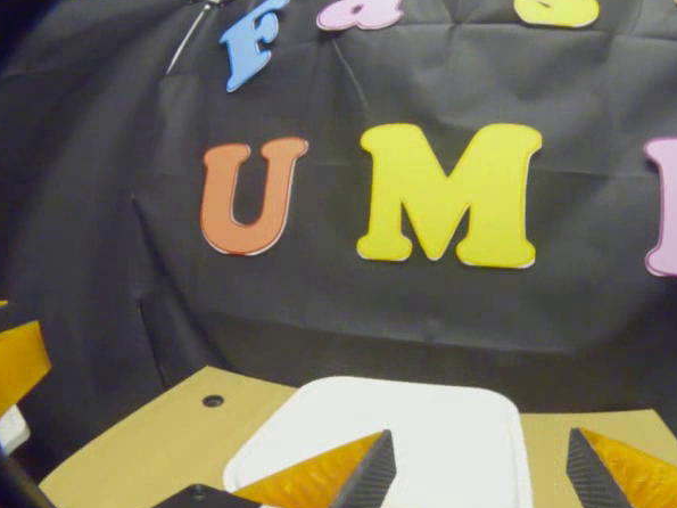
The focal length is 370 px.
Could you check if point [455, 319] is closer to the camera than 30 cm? No.
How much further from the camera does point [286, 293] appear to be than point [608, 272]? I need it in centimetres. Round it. 29 cm.
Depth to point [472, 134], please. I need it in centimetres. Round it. 61 cm.
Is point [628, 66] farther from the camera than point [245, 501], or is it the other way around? Point [628, 66].
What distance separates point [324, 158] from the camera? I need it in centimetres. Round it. 75 cm.
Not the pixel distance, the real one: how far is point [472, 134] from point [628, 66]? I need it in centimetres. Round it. 37 cm.
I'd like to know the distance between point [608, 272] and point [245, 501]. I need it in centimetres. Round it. 66 cm.
